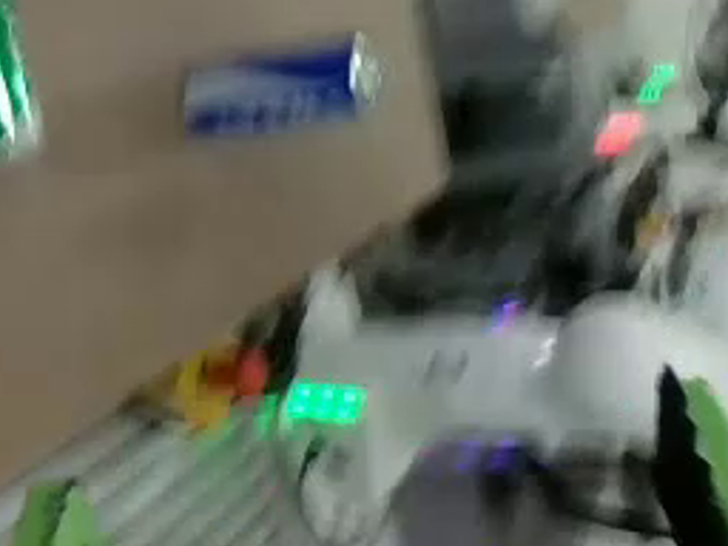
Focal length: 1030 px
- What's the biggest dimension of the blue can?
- 13.9 centimetres
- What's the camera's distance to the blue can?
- 66.4 centimetres
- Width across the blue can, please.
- 5.1 centimetres
